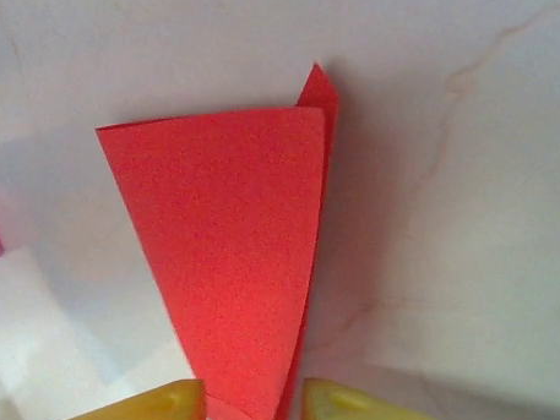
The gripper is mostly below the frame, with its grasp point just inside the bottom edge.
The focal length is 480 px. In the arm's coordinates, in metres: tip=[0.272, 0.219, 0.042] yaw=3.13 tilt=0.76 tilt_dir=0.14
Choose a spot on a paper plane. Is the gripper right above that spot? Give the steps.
Paper plane: at (238, 256)
Going straight down, the gripper lands at: (347, 322)
Gap right in the picture: about -0.033 m
Gap up in the picture: about 0.004 m
Picture right, in the arm's axes = (cos(yaw), sin(yaw)) = (cos(3.13), sin(3.13)) = (-1.000, 0.012)
Picture up, in the arm's axes = (-sin(yaw), cos(yaw)) = (-0.012, -1.000)
Move = gap right * picture right + gap up * picture up = -0.033 * (-1.000, 0.012) + 0.004 * (-0.012, -1.000) = (0.033, -0.004) m
Target = tip + move = (0.272, 0.219) + (0.033, -0.004) = (0.305, 0.215) m
Distance to move = sqrt(0.033^2 + (-0.004)^2) = 0.033 m
Lined up (within 0.02 m)? 0.033 >= 0.02, so no
